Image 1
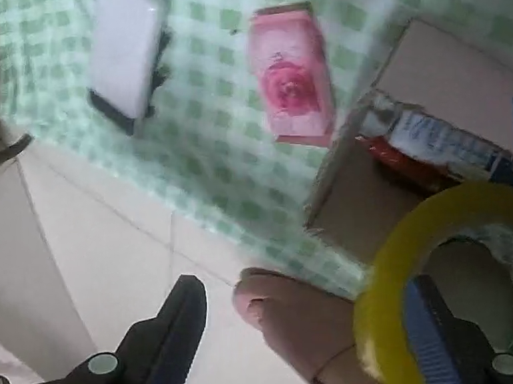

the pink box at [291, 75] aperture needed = 5 centimeters
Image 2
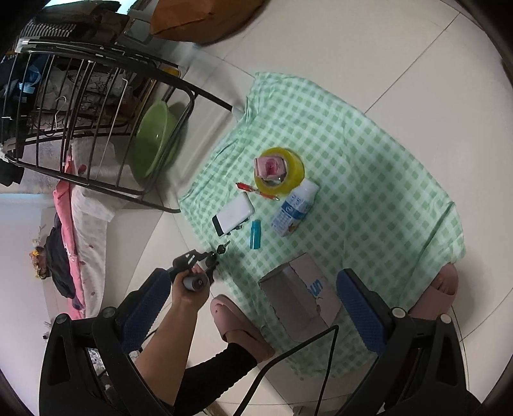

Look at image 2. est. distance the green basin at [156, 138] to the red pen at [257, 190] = 62 centimeters
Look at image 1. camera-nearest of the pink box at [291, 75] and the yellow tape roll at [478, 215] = The yellow tape roll
